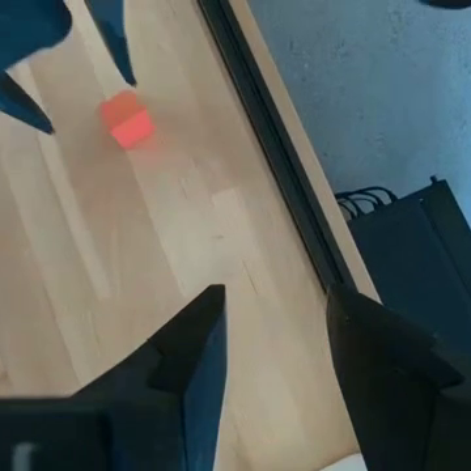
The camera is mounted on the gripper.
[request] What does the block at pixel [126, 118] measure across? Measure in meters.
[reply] 0.032m
